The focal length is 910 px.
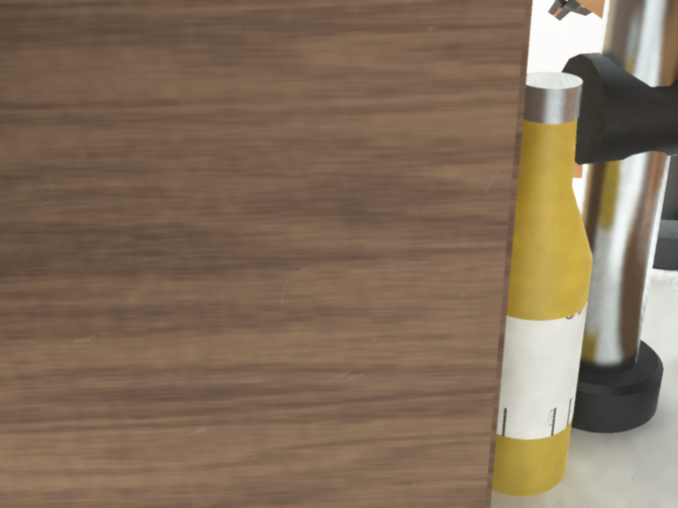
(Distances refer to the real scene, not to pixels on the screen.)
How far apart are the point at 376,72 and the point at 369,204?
1.96 inches

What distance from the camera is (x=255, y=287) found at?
1.146 ft

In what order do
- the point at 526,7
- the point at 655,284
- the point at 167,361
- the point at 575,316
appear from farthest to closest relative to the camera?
the point at 655,284 → the point at 575,316 → the point at 167,361 → the point at 526,7

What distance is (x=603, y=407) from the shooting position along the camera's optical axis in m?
0.547

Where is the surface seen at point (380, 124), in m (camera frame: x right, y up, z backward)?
(0.015, 0.046, -0.322)

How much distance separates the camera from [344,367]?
0.367 m

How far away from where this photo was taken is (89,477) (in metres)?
0.388

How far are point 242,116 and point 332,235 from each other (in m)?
0.057

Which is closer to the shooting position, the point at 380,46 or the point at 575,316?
the point at 380,46

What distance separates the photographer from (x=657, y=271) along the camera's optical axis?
74.9 centimetres

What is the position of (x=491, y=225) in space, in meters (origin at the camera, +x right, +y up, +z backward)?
(0.058, 0.011, -0.341)

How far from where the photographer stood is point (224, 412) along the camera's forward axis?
37.5 cm

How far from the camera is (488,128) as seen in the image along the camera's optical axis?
324 mm

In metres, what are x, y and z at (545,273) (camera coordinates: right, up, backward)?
(0.102, -0.009, -0.448)

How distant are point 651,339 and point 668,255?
0.113 meters

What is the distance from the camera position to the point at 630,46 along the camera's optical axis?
467mm

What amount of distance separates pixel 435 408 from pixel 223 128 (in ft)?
0.484

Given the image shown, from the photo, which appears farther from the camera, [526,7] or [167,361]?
[167,361]

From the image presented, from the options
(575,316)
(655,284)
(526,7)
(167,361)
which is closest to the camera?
(526,7)

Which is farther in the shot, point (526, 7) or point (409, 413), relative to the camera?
point (409, 413)

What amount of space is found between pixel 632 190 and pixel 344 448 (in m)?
0.230

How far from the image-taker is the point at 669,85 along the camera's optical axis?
475mm

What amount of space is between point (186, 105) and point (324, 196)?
59 mm
